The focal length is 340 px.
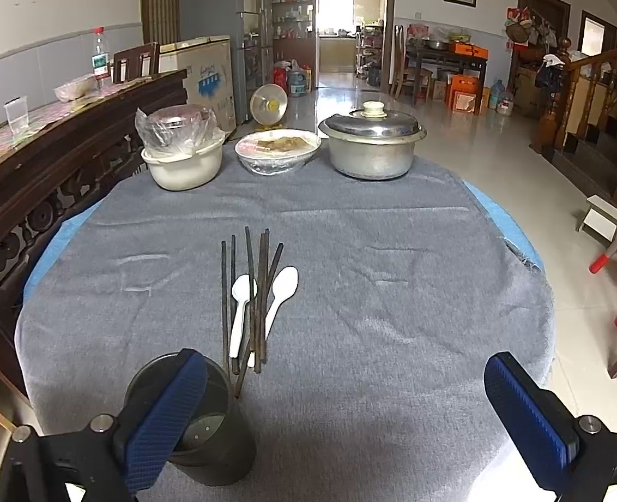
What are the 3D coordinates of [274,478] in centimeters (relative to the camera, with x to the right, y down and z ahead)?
(-3.3, 19.0, 23.4)

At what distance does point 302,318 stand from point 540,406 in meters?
0.32

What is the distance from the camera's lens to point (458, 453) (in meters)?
0.24

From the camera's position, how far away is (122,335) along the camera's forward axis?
357 millimetres

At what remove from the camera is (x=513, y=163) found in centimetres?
229.8

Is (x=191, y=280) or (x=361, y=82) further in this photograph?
(x=361, y=82)

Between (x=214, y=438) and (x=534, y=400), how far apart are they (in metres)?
0.18

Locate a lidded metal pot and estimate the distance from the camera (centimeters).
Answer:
[373, 145], 58.4 centimeters

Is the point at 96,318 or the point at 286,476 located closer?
the point at 286,476

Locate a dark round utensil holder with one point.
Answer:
[196,420]

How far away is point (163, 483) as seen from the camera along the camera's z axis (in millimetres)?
224

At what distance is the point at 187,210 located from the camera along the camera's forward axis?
1.904 feet

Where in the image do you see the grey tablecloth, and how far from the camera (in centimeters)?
(365, 306), 38.8 centimeters

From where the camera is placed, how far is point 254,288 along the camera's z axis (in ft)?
1.37

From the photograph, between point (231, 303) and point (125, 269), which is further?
point (125, 269)

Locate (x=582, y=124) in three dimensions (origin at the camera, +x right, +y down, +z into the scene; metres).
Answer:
(2.524, -1.212, 2.180)

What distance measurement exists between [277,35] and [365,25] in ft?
4.24

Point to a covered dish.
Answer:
(278, 150)

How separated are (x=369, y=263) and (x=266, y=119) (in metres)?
2.50

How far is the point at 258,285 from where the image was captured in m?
0.42

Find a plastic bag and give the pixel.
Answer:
(185,136)

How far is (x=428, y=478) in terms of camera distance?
0.22m
